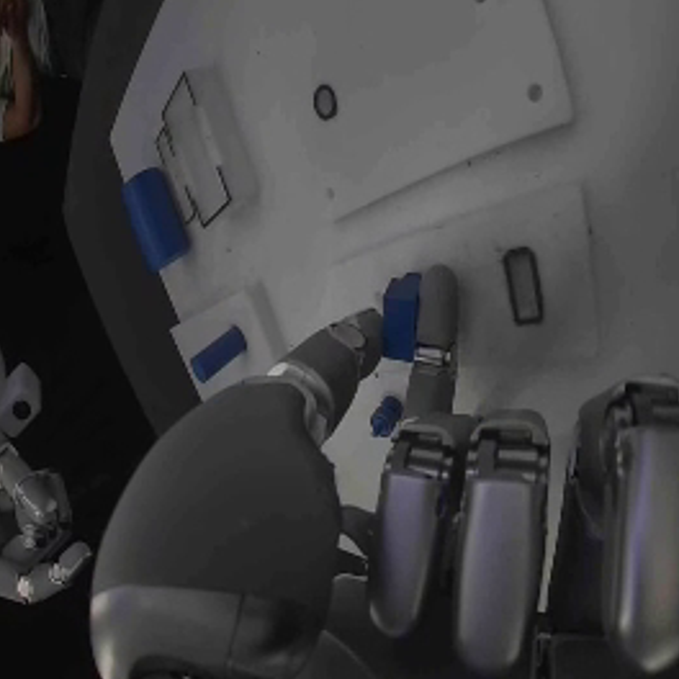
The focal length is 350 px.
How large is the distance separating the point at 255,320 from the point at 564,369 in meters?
0.18

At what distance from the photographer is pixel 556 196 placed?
0.10 m

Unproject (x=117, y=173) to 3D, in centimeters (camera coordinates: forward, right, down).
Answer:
(31.8, -23.5, -14.5)

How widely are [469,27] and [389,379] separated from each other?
0.459 ft

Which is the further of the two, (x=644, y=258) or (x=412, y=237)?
(x=412, y=237)

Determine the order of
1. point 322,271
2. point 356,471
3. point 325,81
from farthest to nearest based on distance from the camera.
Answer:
point 356,471, point 322,271, point 325,81

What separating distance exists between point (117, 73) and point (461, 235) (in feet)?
1.06

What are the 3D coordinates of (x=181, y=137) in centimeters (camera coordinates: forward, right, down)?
(19.1, -9.6, -10.0)

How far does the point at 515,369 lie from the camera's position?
5.53 inches

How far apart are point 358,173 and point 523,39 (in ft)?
0.25

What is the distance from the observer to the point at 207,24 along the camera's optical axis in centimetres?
16.9

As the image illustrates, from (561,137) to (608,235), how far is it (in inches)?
1.22

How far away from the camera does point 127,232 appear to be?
352 millimetres

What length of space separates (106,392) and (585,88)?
1.40 metres

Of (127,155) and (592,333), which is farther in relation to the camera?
(127,155)

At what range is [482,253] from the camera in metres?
0.12

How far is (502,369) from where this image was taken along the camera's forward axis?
0.474 feet

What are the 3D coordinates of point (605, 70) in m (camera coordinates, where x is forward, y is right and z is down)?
(0.079, 0.082, -0.070)

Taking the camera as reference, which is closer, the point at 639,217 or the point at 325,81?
the point at 639,217

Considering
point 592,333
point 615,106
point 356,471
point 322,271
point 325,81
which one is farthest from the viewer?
point 356,471

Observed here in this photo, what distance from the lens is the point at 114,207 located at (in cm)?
35.2

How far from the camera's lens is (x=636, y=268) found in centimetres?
9.5

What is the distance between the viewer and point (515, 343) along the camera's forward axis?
12.8 centimetres
